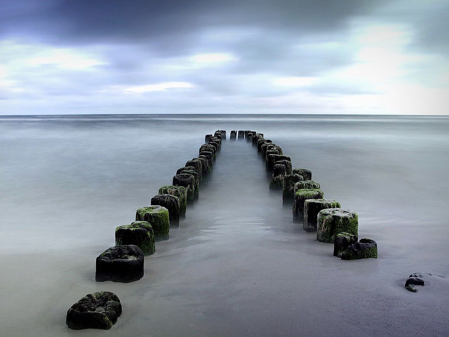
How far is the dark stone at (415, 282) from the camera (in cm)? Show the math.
Opposite edges: (404, 284), (424, 284)
Physical size ~ 13.4 cm
Apparent size = 424 - 404 = 20 px
Focal length ~ 410 px
Distance from the camera = focal length * physical size / apparent size = 410 * 13.4 / 20 = 274.7 cm
